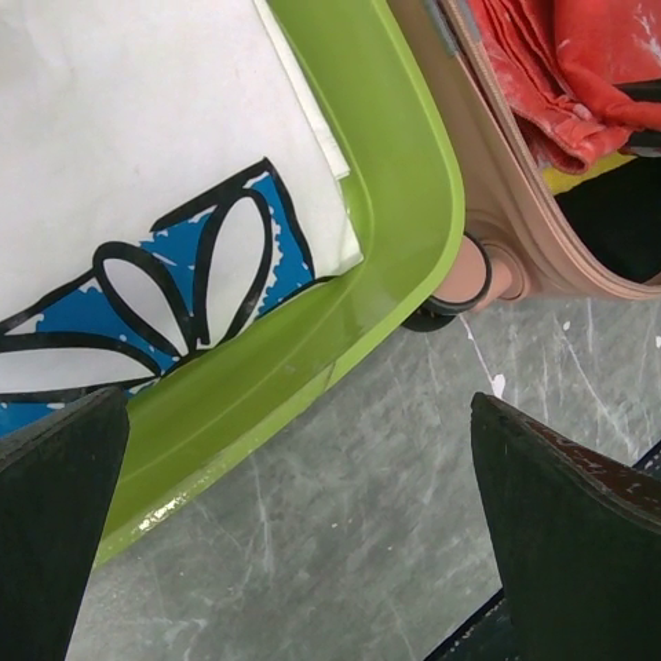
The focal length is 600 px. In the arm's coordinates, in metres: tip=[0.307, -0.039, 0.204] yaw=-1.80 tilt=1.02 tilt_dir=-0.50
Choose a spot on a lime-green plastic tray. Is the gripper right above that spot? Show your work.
Lime-green plastic tray: at (218, 406)
Where the gripper would land: (174, 390)
Error right in the image ≈ 0.019 m
Error up in the image ≈ -0.008 m
Image right, in the arm's axes = (cos(yaw), sin(yaw)) = (cos(-1.80), sin(-1.80)) = (-0.227, -0.974)
Image up, in the arm's axes = (-sin(yaw), cos(yaw)) = (0.974, -0.227)
Move = error right * image right + error up * image up = 0.019 * (-0.227, -0.974) + (-0.008) * (0.974, -0.227) = (-0.012, -0.017) m
Target = tip + move = (0.307, -0.039) + (-0.012, -0.017) = (0.295, -0.056) m
Length of the move = sqrt((-0.012)^2 + (-0.017)^2) = 0.021 m
Lined up (within 0.02 m)? 0.021 >= 0.02, so no
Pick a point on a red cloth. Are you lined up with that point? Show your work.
Red cloth: at (572, 47)
Where the gripper would land: (174, 390)
Error right in the image ≈ 0.205 m
Error up in the image ≈ 0.196 m
Image right, in the arm's axes = (cos(yaw), sin(yaw)) = (cos(-1.80), sin(-1.80)) = (-0.227, -0.974)
Image up, in the arm's axes = (-sin(yaw), cos(yaw)) = (0.974, -0.227)
Move = error right * image right + error up * image up = 0.205 * (-0.227, -0.974) + 0.196 * (0.974, -0.227) = (0.144, -0.244) m
Target = tip + move = (0.307, -0.039) + (0.144, -0.244) = (0.451, -0.283) m
Length of the move = sqrt(0.144^2 + (-0.244)^2) = 0.283 m
Lined up (within 0.02 m)? 0.283 >= 0.02, so no
